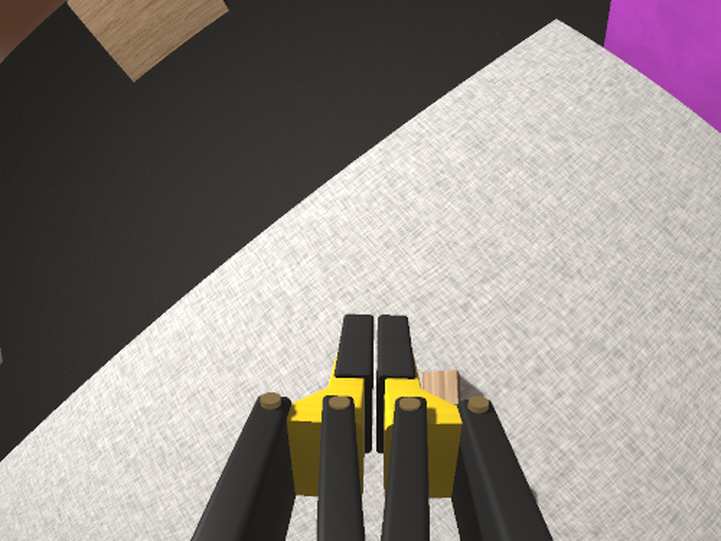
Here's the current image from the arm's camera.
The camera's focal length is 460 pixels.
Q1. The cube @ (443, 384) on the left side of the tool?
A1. No

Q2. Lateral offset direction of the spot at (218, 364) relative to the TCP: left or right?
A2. Left

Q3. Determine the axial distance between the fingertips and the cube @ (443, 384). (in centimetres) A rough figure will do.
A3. ~14 centimetres

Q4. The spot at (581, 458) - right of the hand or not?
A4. Yes

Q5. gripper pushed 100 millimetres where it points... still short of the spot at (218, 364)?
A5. Yes

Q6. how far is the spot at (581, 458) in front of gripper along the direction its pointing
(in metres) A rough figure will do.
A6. ~0.11 metres

